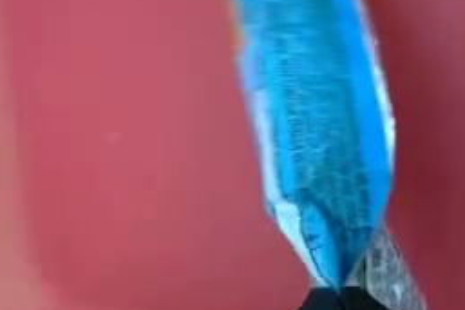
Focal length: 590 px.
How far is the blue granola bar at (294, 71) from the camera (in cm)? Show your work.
True size ≈ 2.7 cm
Edges: (245, 84), (375, 51)
Apparent size = √((375 − 245)² + (84 − 51)²) = 134 px
Distance from the camera = focal length × true size ÷ apparent size = 590 × 2.7 ÷ 134 = 11.9 cm
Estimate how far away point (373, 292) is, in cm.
11.6
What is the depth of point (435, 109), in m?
0.13
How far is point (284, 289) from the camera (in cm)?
15.3
